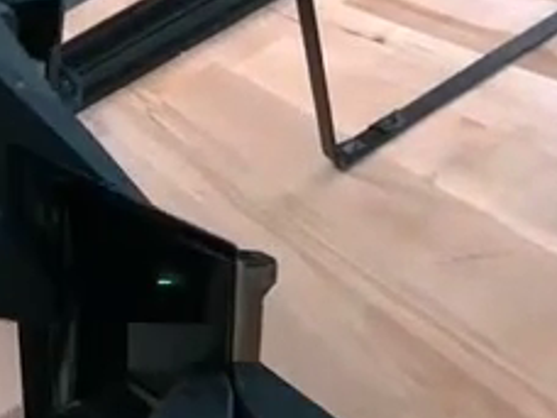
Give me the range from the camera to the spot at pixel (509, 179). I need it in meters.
Around 0.359 meters.
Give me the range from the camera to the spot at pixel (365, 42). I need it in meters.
Around 0.487 meters.
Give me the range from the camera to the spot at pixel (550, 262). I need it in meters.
Around 0.315 meters.
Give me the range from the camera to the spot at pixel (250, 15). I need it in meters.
Around 0.562 meters.
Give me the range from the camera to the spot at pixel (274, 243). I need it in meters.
Around 0.366 meters.
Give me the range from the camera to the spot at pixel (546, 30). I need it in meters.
Around 0.441 meters.
